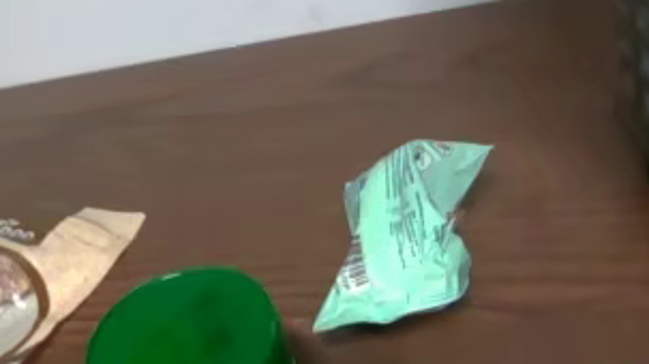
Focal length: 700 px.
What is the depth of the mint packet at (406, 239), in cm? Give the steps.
True size ≈ 4.9 cm
Opposite edges: (352, 230), (466, 249)
Apparent size = √((466 − 352)² + (249 − 230)²) = 116 px
Distance = focal length × true size ÷ apparent size = 700 × 4.9 ÷ 116 = 29.6 cm
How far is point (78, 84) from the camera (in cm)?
65.6
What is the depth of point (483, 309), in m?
0.31
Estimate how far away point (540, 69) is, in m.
0.48
